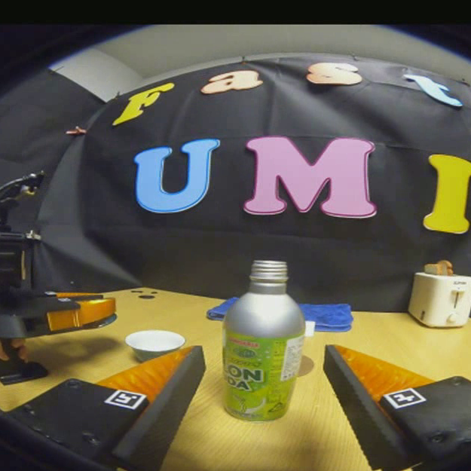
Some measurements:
Q1. will need to grip the bottle, how wide is it
Give it in inches.
A1. 2.4 inches

